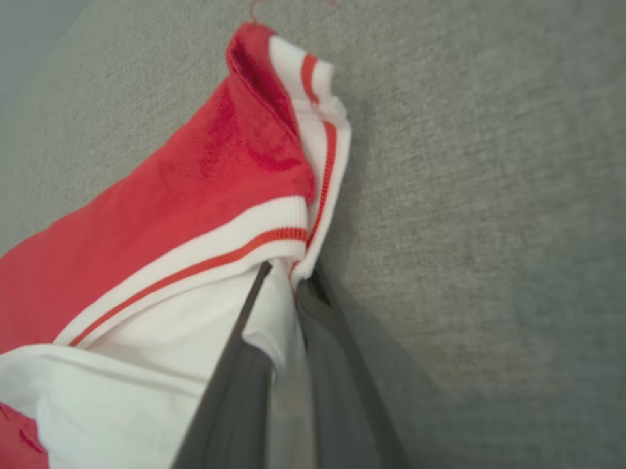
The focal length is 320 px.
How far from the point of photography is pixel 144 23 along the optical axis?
0.16 m

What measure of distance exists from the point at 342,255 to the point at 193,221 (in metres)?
0.06

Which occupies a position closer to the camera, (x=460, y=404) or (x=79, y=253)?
(x=460, y=404)

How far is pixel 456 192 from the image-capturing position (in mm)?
78

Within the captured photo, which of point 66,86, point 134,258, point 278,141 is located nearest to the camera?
point 278,141

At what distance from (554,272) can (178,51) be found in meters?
0.16

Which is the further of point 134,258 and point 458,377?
point 134,258

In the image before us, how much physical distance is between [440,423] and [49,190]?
0.24 metres

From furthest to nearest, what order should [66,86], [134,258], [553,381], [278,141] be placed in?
1. [66,86]
2. [134,258]
3. [278,141]
4. [553,381]

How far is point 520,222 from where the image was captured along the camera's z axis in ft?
0.23

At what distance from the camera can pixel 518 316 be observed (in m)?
0.07

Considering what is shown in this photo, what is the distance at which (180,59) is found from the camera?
0.14 meters

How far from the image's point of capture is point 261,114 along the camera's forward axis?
95mm

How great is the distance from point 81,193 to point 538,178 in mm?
201

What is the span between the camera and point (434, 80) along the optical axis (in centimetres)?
8.3

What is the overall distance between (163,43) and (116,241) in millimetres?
97

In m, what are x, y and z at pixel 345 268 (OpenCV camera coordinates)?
(0.009, 0.009, 0.089)

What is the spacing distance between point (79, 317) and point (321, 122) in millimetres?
142

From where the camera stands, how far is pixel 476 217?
0.247 ft

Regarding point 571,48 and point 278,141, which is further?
point 278,141

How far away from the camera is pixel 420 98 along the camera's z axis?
0.08 meters

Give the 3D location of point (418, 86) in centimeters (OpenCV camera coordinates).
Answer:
(2.7, -3.8, 8.4)

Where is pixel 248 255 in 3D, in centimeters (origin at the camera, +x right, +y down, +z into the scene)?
(-2.0, 0.6, 9.6)
